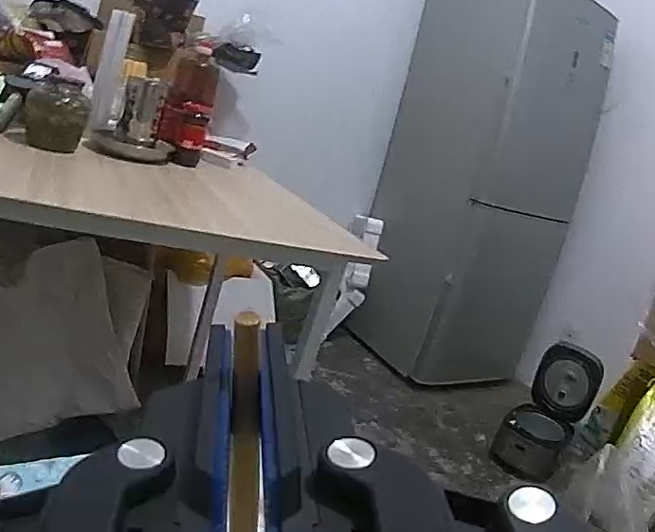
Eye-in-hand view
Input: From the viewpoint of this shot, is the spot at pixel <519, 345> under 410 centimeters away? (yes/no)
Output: yes
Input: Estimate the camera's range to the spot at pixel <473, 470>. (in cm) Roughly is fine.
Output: It's about 175 centimeters away.
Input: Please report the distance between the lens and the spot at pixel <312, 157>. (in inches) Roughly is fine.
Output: The depth is 93 inches.
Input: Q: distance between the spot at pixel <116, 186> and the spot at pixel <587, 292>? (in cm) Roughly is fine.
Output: Close to 203 centimeters.
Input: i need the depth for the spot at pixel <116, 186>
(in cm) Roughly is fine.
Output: Roughly 91 centimeters from the viewpoint.
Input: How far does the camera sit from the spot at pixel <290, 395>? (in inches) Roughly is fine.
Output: I'd estimate 4 inches.
